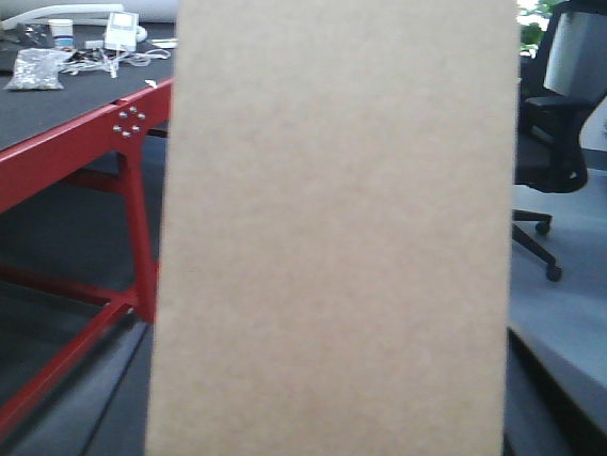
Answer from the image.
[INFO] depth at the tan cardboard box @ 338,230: 7.6 centimeters.
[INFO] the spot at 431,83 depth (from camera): 7.6 centimeters.
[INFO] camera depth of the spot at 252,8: 7.7 centimeters.
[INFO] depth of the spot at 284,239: 7.7 centimeters.
